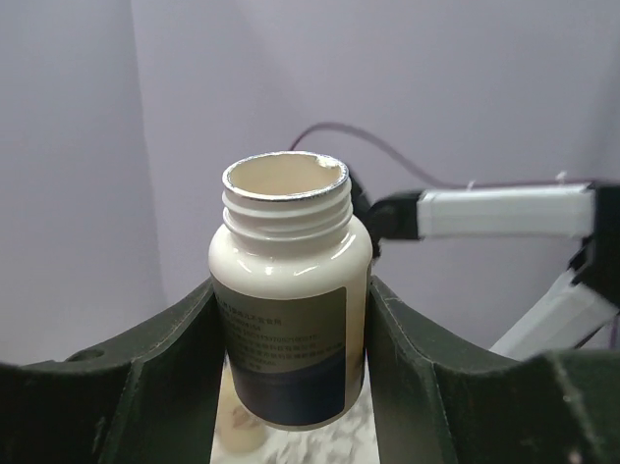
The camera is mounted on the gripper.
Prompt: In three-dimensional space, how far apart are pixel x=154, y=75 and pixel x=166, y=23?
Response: About 11.7 centimeters

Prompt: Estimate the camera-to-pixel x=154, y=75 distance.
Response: About 91.0 centimeters

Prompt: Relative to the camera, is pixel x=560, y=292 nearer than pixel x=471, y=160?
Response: Yes

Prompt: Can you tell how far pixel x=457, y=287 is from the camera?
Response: About 77.9 centimeters

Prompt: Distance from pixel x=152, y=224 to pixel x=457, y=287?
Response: About 76.1 centimeters

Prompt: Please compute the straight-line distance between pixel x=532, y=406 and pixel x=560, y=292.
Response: About 46.0 centimeters

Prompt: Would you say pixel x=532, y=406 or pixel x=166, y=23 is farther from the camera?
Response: Pixel x=166, y=23

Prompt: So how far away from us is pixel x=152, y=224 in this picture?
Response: About 101.0 centimeters

